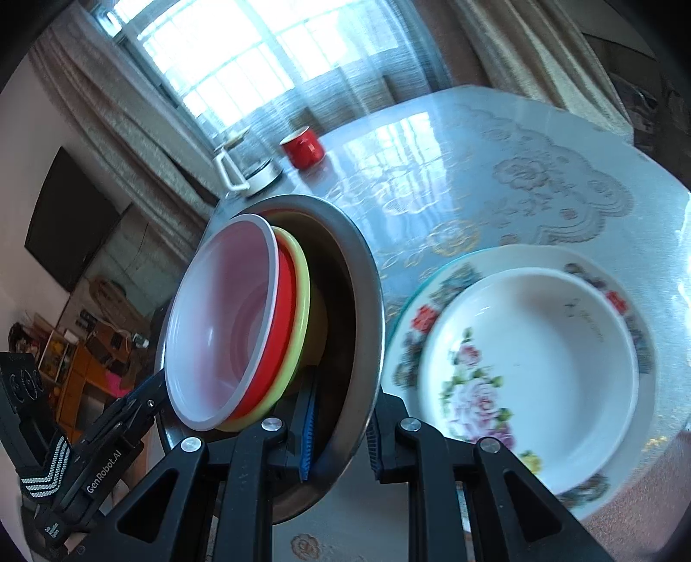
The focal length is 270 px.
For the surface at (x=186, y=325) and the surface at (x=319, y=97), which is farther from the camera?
the surface at (x=319, y=97)
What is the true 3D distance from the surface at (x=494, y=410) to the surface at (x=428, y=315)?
0.080 metres
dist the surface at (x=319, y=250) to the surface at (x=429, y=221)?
0.206 metres
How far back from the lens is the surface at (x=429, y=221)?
0.285 metres
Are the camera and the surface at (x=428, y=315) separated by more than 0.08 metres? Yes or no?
yes
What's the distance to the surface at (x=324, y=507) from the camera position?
0.157 metres
